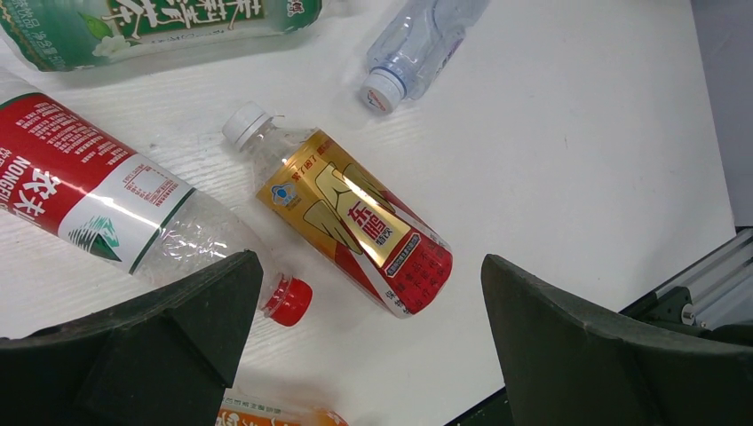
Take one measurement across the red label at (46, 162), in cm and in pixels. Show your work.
Actual size ≈ 5.9 cm
Edge pixels: (14, 213), (77, 114)
Size in pixels = √((77 − 14)² + (213 − 114)²) = 117 px
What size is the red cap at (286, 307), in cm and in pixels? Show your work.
Actual size ≈ 3.0 cm
Edge pixels: (278, 322), (301, 281)
Size in pixels = √((301 − 278)² + (322 − 281)²) = 47 px
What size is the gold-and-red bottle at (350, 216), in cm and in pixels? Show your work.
Actual size ≈ 18.0 cm
Edge pixels: (233, 115), (438, 291)
Size in pixels = √((438 − 233)² + (291 − 115)²) = 270 px
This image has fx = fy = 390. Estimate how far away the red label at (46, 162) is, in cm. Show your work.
Depth = focal length × actual size / size in pixels = 390 × 5.9 / 117 = 19.7 cm
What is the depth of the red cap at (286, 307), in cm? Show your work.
Depth = focal length × actual size / size in pixels = 390 × 3.0 / 47 = 24.9 cm
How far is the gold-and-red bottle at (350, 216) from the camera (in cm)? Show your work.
Depth = focal length × actual size / size in pixels = 390 × 18.0 / 270 = 26.0 cm
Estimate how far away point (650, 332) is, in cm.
7.6
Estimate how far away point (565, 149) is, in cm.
42.4
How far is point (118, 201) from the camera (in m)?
0.200
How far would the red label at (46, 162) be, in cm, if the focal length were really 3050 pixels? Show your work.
Depth = focal length × actual size / size in pixels = 3050 × 5.9 / 117 = 153.8 cm
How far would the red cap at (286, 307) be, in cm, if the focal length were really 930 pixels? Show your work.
Depth = focal length × actual size / size in pixels = 930 × 3.0 / 47 = 59.4 cm
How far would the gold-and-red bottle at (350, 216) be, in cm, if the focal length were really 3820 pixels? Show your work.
Depth = focal length × actual size / size in pixels = 3820 × 18.0 / 270 = 254.7 cm
